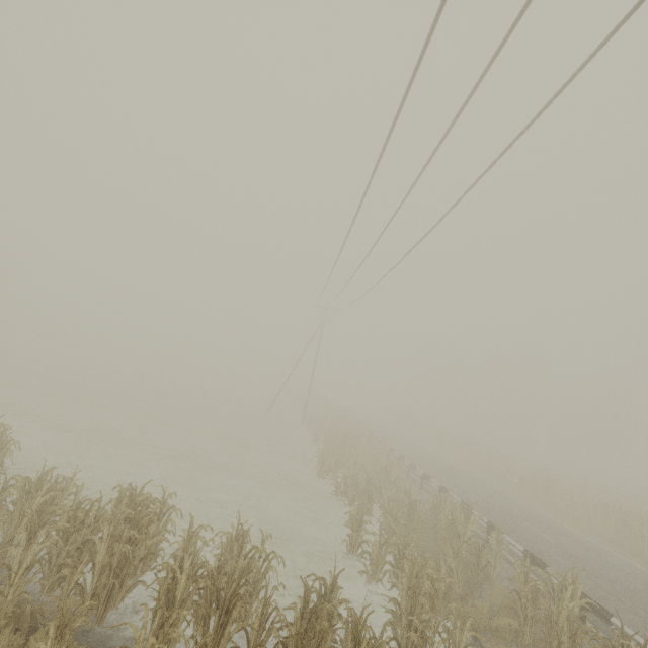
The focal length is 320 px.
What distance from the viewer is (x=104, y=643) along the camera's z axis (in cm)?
549

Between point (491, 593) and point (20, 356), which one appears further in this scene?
point (20, 356)

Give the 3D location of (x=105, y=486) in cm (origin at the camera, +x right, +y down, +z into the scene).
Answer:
(-782, 583, 1162)

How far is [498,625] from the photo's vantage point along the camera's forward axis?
305 inches

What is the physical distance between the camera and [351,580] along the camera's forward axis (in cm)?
978

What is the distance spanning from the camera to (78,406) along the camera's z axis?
69.1 ft

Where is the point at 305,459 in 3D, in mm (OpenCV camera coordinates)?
(-1276, 9211, 22078)

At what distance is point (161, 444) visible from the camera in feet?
58.8

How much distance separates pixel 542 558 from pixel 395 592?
6.93m

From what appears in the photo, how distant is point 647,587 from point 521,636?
27.1ft

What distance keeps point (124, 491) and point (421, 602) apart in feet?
23.7

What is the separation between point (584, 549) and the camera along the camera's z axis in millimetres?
14258

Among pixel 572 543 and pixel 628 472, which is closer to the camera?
pixel 572 543

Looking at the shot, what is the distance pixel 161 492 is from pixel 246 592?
907 centimetres

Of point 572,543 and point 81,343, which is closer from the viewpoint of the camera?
point 572,543

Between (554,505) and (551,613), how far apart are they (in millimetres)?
18608

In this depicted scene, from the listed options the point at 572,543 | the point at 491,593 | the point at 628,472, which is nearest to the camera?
the point at 491,593

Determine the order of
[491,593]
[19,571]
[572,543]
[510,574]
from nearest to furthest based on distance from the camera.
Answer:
[19,571]
[491,593]
[510,574]
[572,543]

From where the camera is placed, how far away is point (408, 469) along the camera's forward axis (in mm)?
20281

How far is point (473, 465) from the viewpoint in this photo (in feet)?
95.1
